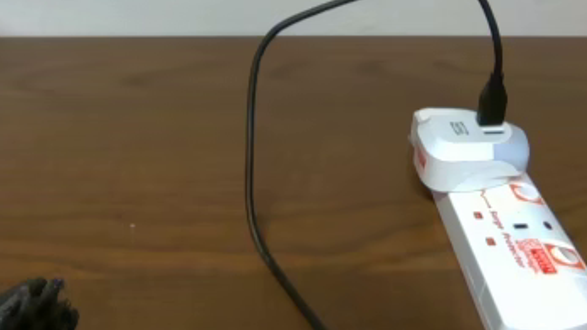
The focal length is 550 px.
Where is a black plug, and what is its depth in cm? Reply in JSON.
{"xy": [491, 99], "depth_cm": 34.5}
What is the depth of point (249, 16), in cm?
59.7
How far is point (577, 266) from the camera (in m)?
0.292
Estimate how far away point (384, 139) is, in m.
0.439
